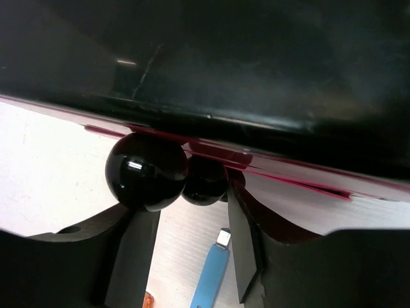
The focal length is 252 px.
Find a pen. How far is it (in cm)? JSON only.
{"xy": [208, 277], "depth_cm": 22.9}
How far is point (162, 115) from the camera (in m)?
0.061
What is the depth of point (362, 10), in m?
0.047
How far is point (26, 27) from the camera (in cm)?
7.7
